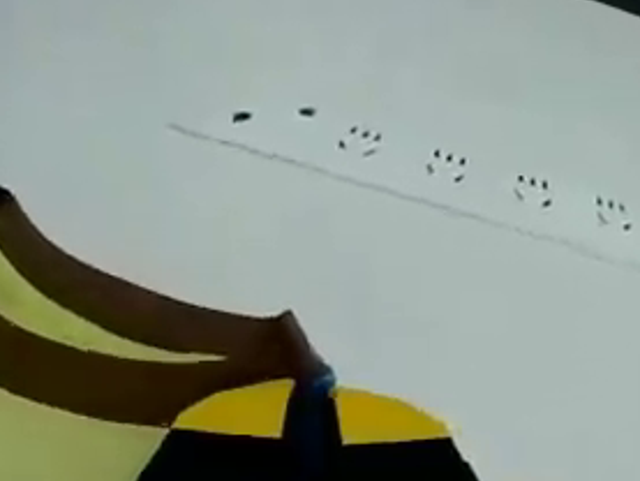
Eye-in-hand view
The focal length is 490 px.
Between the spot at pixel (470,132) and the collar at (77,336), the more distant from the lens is the spot at pixel (470,132).
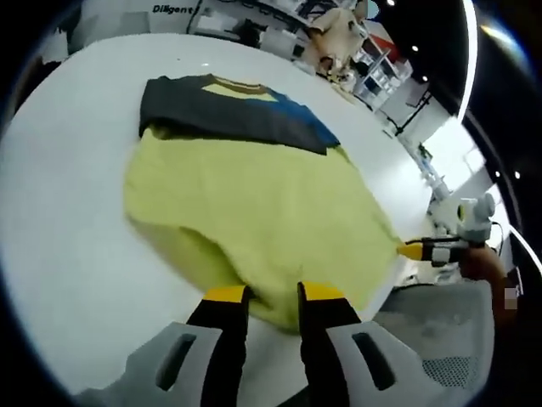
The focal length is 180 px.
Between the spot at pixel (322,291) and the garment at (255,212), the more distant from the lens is the garment at (255,212).
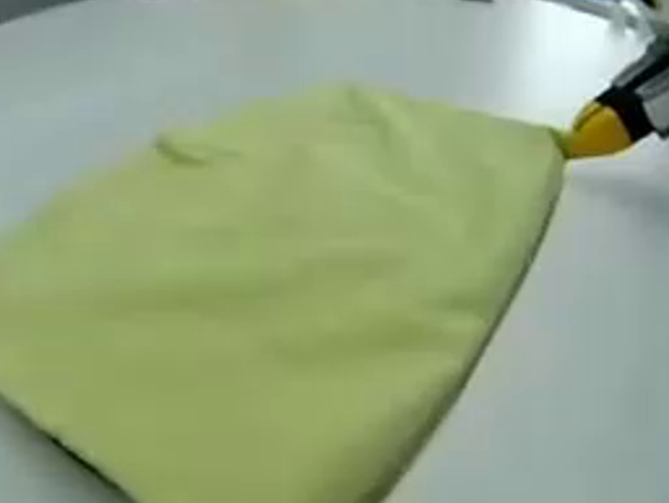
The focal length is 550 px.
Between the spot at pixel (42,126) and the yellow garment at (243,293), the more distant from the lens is the spot at pixel (42,126).
